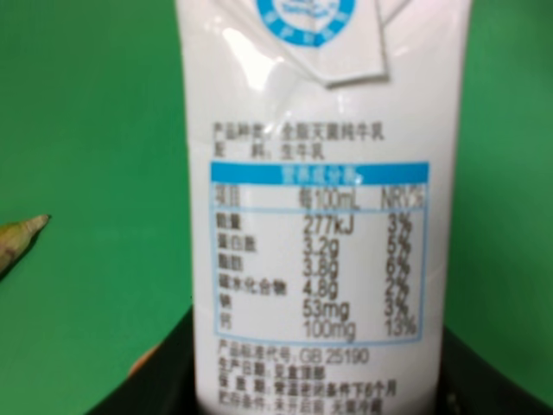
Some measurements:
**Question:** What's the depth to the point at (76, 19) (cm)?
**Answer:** 52.7 cm

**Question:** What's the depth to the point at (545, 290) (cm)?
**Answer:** 35.9 cm

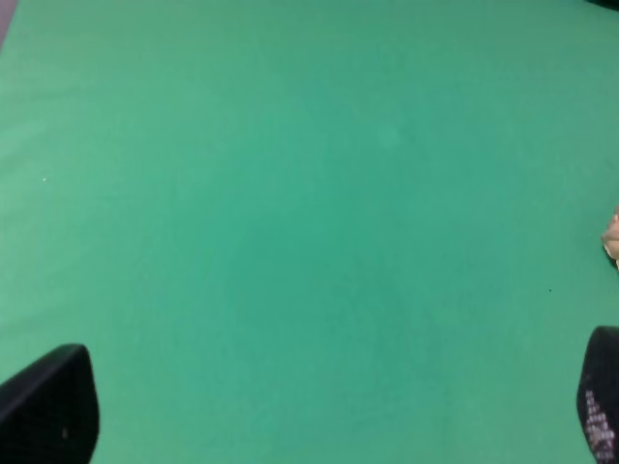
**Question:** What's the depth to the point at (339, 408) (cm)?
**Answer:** 34.5 cm

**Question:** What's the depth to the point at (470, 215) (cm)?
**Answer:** 41.5 cm

